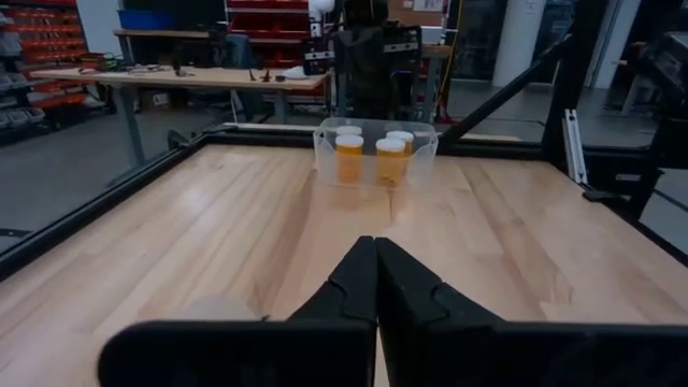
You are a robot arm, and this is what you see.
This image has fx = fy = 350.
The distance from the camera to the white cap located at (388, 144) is 542 millimeters.
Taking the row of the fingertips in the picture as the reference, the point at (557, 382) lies below it.
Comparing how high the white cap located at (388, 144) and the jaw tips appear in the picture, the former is higher.
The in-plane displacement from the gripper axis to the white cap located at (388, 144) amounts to 54 millimeters to the right and 51 millimeters down.
